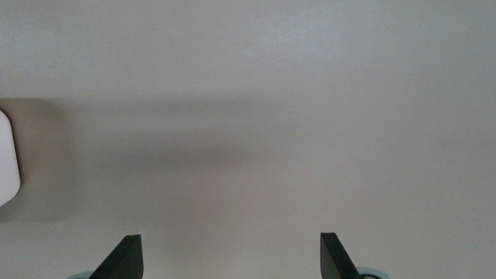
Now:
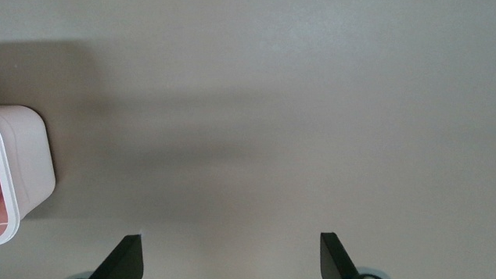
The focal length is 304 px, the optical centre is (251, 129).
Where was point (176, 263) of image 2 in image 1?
[146, 268]
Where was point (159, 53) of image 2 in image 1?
[132, 55]
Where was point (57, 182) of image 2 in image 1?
[22, 184]
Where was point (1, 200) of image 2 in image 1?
out of view
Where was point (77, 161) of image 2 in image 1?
[45, 162]
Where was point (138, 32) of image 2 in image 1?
[111, 33]
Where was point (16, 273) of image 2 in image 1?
out of view
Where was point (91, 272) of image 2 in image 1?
on the gripper
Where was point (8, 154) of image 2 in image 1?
out of view
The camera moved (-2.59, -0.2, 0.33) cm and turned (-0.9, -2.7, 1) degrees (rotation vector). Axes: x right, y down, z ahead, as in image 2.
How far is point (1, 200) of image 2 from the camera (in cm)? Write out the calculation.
Same point in image 1: out of view, so can't triangulate
Estimated depth ≈ 46.9 cm
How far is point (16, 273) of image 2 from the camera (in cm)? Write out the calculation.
Same point in image 1: out of view, so can't triangulate
Estimated depth ≈ 67.4 cm
